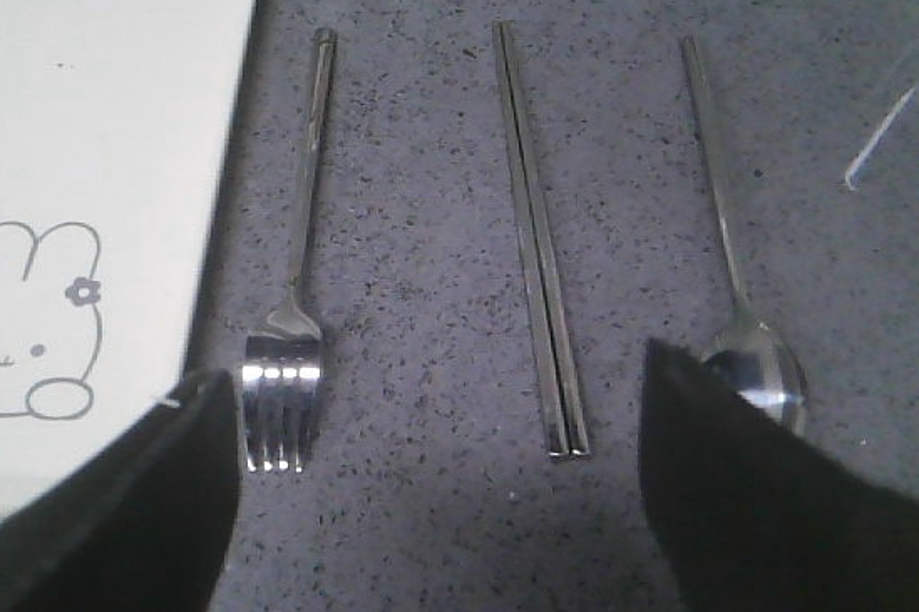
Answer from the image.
### If the column index for the spoon at pixel (x=747, y=355) were accidentally copied from the fork at pixel (x=283, y=355), would it be too large or too small, with columns numbered left to right?
too small

### To slide the spoon at pixel (x=747, y=355) toward the fork at pixel (x=283, y=355), which way do I push it, left or right, from the camera's view?
left

### Which side should I shove the white plate at pixel (x=74, y=32) from, right or left, so it slides out of the frame across the closer side edge?
right

